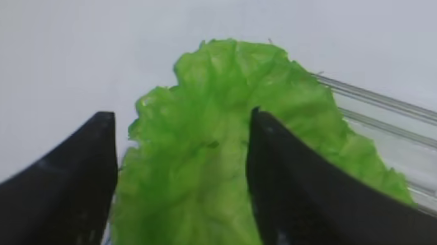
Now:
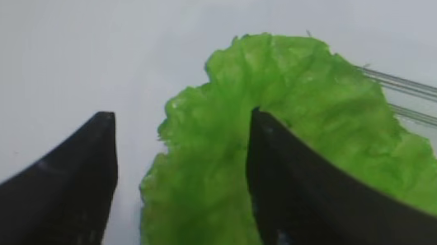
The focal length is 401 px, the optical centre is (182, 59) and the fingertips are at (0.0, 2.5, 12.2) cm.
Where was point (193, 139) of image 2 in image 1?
[161, 135]
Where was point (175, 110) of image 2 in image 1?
[145, 108]
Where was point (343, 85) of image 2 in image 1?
[299, 89]
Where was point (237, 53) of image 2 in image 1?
[204, 57]
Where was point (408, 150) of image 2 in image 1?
[354, 149]
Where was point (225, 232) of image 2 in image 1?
[186, 224]
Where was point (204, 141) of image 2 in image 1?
[171, 138]
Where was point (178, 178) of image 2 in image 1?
[146, 172]
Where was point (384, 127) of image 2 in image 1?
[333, 128]
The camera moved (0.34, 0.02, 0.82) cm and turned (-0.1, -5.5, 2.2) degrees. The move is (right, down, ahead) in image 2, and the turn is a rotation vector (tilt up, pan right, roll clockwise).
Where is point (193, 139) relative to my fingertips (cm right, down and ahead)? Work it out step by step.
Same point in image 1: (161, 135)
Lens distortion: small
Corrected for the turn = (161, 135) rotated by (0.1, 5.5, -2.2) degrees = (202, 134)
Shift in x = 202 − 193 = 9 px, too small to triangulate
Estimated depth ≈ 13.1 cm
Right of the camera = (x − centre x) × depth / focal length = (193 − 182) × 13.1 / 401 = 0.4 cm
Down from the camera = (y − centre y) × depth / focal length = (139 − 59) × 13.1 / 401 = 2.6 cm
Offset = (right, down, depth) − fingertips = (0.4, 2.6, 13.1) − (0.0, 2.5, 12.2) = (0.4, 0.1, 0.9) cm
Between the fingers? maybe
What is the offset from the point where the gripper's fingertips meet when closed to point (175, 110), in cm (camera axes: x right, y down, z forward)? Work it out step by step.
Same point in image 1: (145, 108)
Lens distortion: small
Corrected for the turn = (145, 108) rotated by (0.1, 5.5, -2.2) degrees = (185, 108)
Shift in x = 185 − 175 = 10 px
Pixels from centre = 185 − 182 = 3 px
Depth = (focal length × move right − pixels from centre × move ahead) / shift = (401 × 0.34 − 3 × 0.82) / 10 = (136.34 − 2.46) / 10 = 133.88 / 10 = 13.4 cm
Right of the camera = (x − centre x) × depth / focal length = (175 − 182) × 13.4 / 401 = -0.2 cm
Down from the camera = (y − centre y) × depth / focal length = (110 − 59) × 13.4 / 401 = 1.7 cm
Offset = (right, down, depth) − fingertips = (-0.2, 1.7, 13.4) − (0.0, 2.5, 12.2) = (-0.2, -0.8, 1.2) cm
Between the fingers? maybe
